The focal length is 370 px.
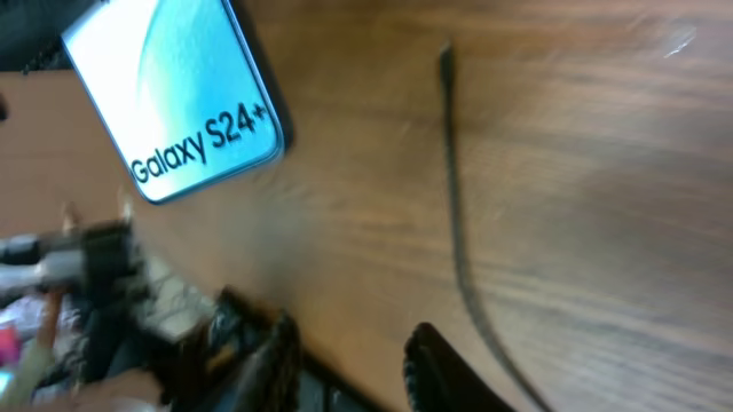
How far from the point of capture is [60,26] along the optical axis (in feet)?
0.435

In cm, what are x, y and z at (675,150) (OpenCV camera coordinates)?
(15.8, -2.7, 18.7)

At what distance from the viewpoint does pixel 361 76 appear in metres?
0.313

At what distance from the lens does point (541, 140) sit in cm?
22.8

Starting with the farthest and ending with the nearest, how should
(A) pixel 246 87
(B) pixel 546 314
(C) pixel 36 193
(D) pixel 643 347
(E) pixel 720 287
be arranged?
(C) pixel 36 193 > (B) pixel 546 314 > (D) pixel 643 347 > (E) pixel 720 287 > (A) pixel 246 87

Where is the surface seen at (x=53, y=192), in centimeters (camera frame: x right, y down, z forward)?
(-59.6, -2.2, 70.6)

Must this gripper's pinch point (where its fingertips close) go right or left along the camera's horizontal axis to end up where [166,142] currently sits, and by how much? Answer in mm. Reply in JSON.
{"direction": "left", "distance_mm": 71}

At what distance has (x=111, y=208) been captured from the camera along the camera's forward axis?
79.6 centimetres

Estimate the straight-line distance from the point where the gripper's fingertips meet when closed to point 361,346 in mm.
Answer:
309

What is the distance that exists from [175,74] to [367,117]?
210mm

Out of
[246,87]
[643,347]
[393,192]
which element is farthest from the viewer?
[393,192]

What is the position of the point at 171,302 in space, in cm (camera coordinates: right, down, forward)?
(-163.4, 83.8, 314.2)

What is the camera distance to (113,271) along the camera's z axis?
3.170m

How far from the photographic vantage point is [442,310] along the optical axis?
30.5 cm

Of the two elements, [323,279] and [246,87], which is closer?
[246,87]

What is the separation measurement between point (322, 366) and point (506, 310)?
0.246 m

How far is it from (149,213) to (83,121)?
0.687 feet

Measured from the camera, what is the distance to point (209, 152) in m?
0.129

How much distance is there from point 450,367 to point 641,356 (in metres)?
0.215

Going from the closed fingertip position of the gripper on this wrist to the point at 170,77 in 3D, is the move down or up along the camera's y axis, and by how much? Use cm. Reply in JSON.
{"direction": "up", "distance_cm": 7.7}

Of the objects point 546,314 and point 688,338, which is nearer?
point 688,338

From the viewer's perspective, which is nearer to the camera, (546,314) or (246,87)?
(246,87)

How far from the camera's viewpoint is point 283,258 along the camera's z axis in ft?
1.467

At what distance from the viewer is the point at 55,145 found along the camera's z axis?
68.4cm

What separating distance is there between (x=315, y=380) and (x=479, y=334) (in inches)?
8.16

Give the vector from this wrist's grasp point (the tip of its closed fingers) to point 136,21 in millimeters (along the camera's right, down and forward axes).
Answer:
(-73, -94, 25)

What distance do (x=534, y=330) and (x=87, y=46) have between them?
289 millimetres
